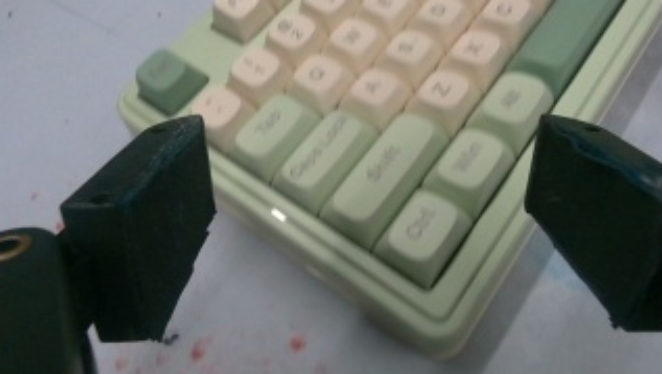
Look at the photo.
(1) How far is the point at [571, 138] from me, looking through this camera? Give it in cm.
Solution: 8.8
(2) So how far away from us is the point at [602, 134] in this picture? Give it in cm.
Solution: 8.8
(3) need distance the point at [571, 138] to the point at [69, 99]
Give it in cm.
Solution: 21.9
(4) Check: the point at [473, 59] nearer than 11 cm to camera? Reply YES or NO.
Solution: NO.
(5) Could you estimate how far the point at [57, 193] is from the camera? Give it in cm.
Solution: 19.1
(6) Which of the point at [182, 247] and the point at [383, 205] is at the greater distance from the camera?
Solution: point at [383, 205]
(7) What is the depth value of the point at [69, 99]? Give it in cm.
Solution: 21.9
